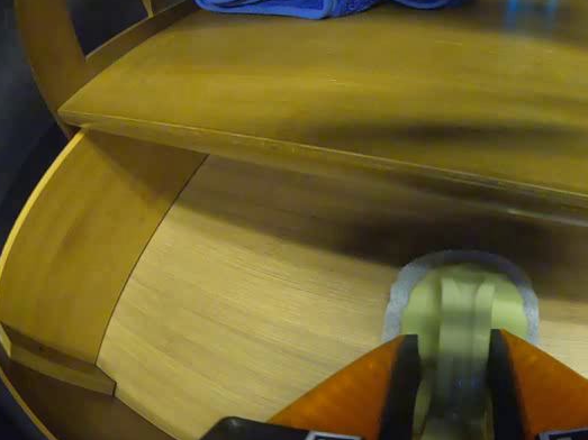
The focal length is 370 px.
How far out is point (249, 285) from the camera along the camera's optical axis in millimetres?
226

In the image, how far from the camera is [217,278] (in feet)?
0.777

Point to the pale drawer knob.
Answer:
[454,317]

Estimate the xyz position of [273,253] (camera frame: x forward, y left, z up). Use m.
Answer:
(0.234, 0.014, -0.024)

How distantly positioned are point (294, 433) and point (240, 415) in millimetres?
127

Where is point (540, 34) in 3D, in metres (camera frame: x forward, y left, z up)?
(0.129, -0.111, 0.108)

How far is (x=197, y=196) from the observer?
0.288 meters

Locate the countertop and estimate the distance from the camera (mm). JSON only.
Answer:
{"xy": [512, 103], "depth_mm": 100}

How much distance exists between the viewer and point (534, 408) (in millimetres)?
71

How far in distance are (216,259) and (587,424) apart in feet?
0.739

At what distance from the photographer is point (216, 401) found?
0.620 ft

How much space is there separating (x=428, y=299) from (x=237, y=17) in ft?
0.760

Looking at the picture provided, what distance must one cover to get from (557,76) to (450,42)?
53 millimetres

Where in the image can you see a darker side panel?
[73, 238]

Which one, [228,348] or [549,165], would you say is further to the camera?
[228,348]

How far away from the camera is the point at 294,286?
216 millimetres

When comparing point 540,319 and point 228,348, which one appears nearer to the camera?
point 540,319

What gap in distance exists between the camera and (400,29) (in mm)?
152

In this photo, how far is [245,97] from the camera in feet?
0.464

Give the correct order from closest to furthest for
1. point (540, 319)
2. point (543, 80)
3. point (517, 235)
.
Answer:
1. point (543, 80)
2. point (540, 319)
3. point (517, 235)
